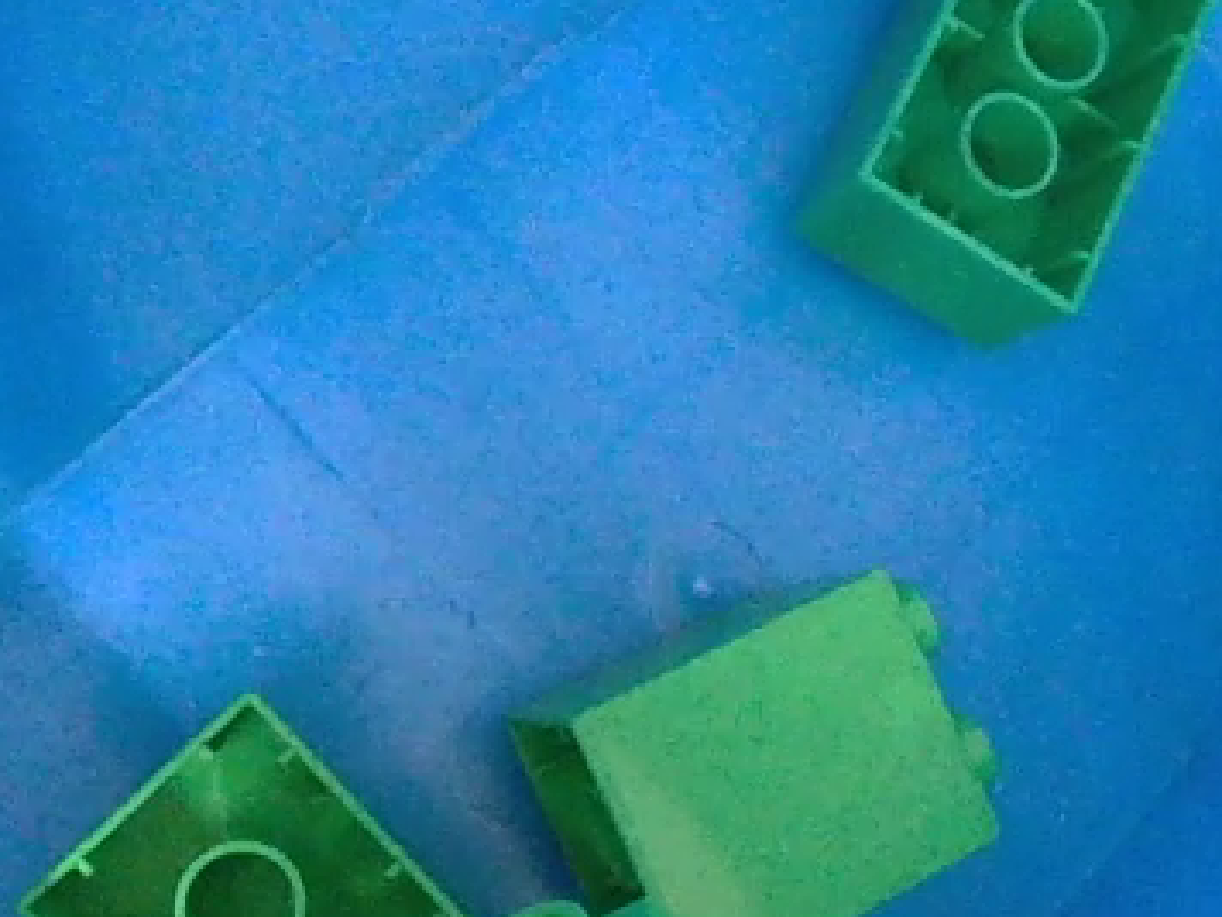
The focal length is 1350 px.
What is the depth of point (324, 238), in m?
0.158
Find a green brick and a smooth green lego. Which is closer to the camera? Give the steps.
Green brick: at (767, 774), depth ≈ 13.6 cm
Smooth green lego: at (1041, 42), depth ≈ 16.6 cm
Compare the depths: 13.6 < 16.6
Answer: green brick
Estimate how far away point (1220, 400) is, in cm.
18.7
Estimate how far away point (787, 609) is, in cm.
13.9
